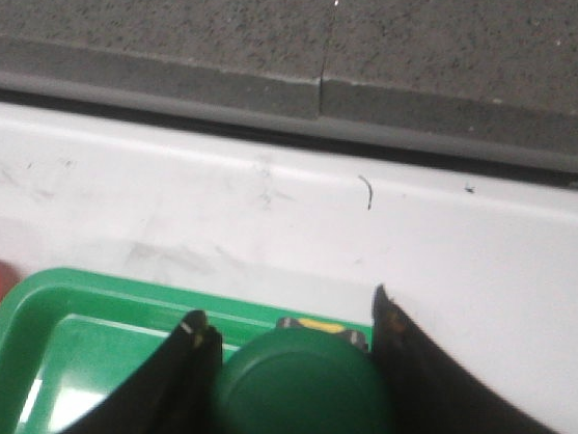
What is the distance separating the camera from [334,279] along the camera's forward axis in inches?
13.26

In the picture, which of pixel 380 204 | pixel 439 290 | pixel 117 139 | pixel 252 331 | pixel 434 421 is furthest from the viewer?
pixel 117 139

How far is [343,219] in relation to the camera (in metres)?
0.354

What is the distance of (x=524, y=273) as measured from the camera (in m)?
0.338

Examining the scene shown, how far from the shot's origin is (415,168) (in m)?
0.369

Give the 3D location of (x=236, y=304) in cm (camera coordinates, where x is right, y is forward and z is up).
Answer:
(-3.1, 29.9, -5.1)

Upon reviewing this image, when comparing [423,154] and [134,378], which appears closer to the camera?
[134,378]

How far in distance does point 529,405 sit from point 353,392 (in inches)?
10.32

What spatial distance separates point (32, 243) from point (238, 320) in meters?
0.161

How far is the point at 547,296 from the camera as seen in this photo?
0.332 metres

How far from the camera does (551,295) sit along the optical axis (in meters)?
0.332

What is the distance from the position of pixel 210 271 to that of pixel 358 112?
0.141 metres

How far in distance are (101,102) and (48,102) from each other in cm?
4.7

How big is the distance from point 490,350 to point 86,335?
0.251m

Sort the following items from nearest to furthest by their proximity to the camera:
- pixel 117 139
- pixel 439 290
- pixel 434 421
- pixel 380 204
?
pixel 434 421
pixel 439 290
pixel 380 204
pixel 117 139

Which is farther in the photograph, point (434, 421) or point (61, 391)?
point (61, 391)

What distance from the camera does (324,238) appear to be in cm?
34.9

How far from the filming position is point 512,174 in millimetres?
366

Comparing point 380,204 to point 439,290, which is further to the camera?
point 380,204

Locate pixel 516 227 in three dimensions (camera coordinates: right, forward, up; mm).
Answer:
(154, 350, -7)

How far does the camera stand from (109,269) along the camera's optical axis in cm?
34.2

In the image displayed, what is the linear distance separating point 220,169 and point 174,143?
0.138 feet

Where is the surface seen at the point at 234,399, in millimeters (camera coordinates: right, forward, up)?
(-10, 94, -33)
